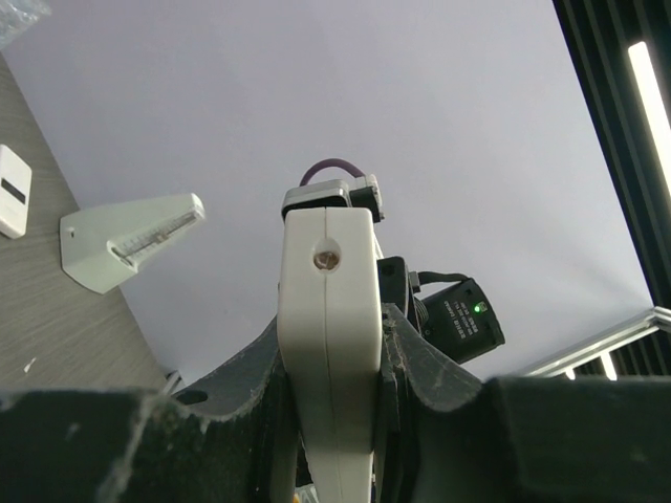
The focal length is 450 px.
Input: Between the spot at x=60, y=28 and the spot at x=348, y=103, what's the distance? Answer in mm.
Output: 496 mm.
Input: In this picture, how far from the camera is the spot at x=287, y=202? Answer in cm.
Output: 28.8 cm.
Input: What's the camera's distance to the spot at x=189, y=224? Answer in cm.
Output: 69.9 cm.
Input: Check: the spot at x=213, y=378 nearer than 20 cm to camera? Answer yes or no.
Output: Yes.
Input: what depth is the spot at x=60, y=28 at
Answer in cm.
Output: 76.3 cm.
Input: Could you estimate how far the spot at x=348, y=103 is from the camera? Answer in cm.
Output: 81.6 cm.
